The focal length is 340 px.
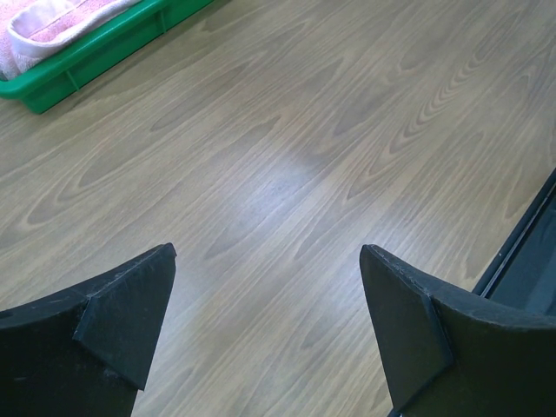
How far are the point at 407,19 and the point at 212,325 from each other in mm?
512

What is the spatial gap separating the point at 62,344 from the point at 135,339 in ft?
0.127

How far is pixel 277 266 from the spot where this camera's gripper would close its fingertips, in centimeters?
21.9

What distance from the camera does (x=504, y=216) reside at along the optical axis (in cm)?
44.2

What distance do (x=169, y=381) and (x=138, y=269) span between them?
24.9 cm

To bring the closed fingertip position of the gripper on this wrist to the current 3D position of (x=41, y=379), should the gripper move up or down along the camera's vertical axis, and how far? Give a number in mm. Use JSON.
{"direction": "down", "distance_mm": 17}

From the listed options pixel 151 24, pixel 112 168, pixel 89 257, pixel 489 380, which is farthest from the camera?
pixel 151 24

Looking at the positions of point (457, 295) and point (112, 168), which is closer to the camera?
point (457, 295)

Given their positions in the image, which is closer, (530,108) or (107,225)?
(107,225)

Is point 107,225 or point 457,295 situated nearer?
point 457,295

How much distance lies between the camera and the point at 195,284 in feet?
1.125

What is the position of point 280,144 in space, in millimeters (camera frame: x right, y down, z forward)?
(0, -82, 406)

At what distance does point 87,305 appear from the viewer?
0.277 ft

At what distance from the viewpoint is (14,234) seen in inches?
12.71

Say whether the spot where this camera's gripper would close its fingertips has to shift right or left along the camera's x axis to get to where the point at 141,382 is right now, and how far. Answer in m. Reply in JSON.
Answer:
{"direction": "left", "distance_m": 0.042}

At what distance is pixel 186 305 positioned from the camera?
33.6cm

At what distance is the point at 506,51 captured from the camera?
0.534 meters

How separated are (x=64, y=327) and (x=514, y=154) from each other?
564 millimetres

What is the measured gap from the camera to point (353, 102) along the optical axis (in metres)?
0.446

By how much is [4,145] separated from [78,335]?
0.367 meters

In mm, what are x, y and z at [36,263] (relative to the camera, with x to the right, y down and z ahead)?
(-232, 48, 320)

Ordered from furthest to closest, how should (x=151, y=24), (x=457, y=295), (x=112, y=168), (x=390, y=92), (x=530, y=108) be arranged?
(x=530, y=108) → (x=390, y=92) → (x=151, y=24) → (x=112, y=168) → (x=457, y=295)

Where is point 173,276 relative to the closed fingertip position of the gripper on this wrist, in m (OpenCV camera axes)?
(-0.041, 0.012, -0.001)

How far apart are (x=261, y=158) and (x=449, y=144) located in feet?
0.853

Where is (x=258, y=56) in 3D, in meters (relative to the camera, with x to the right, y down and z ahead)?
(-0.029, -0.204, 0.438)

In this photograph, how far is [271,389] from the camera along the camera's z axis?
330mm

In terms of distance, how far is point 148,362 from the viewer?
123 millimetres
